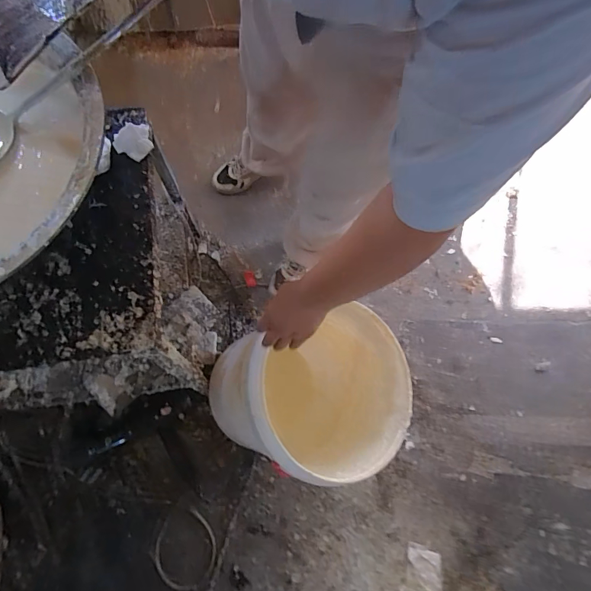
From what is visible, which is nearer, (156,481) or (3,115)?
(3,115)

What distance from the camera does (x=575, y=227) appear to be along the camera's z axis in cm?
117.8

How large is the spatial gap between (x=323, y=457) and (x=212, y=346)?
38.4 centimetres

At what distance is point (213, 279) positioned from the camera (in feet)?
3.56

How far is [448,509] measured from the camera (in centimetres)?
99.5

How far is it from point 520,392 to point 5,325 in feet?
3.74

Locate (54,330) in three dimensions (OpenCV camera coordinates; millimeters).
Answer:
(-334, 46, 537)

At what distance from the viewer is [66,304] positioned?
1.796ft

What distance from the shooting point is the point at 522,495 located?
3.286 ft

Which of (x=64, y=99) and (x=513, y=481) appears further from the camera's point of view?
(x=513, y=481)

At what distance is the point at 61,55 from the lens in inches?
18.57

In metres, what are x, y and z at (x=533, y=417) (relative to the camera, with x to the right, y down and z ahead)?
(0.604, 0.305, 1.063)

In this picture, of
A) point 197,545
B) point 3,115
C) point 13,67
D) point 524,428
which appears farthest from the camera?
point 524,428

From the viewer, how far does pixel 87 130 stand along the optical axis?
17.63 inches

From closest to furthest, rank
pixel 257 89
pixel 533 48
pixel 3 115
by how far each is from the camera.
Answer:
pixel 533 48, pixel 3 115, pixel 257 89

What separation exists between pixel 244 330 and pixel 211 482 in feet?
1.20

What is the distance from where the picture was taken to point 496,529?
3.243 ft

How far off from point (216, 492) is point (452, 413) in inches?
24.11

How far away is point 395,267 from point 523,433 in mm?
898

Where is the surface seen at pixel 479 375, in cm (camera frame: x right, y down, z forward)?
(47.8, 20.1, 107.1)

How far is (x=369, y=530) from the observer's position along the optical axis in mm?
980

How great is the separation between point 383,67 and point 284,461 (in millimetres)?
557

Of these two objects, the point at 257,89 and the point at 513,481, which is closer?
the point at 257,89
